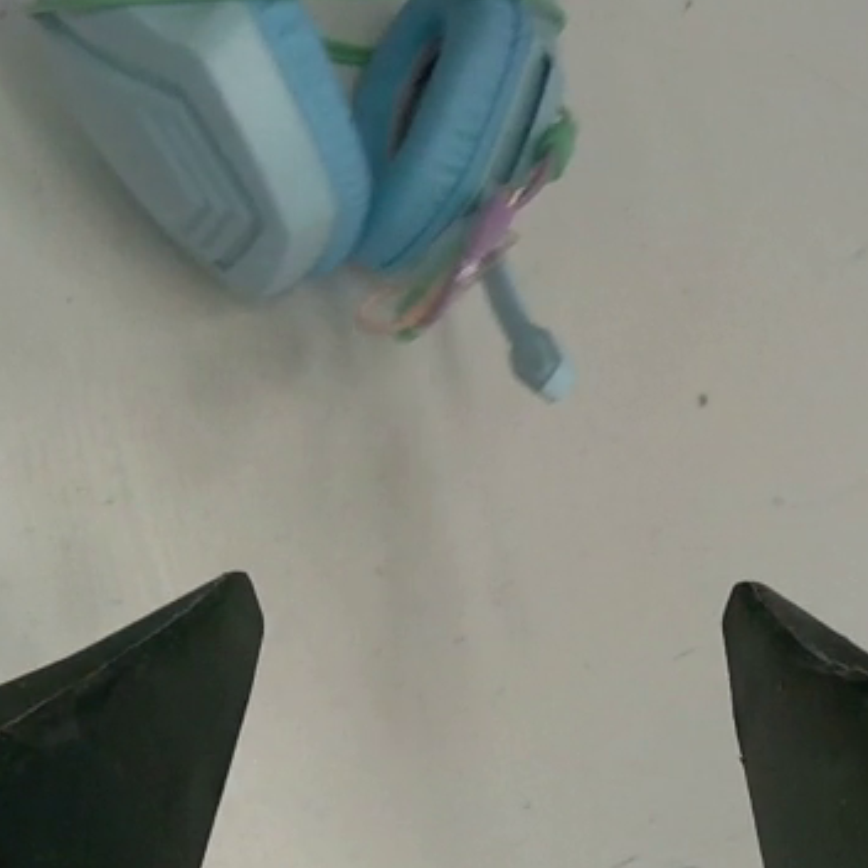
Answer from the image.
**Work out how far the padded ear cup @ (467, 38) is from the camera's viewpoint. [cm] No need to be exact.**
I'd say 32 cm.

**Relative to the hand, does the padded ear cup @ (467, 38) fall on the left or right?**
From what I can see, left.

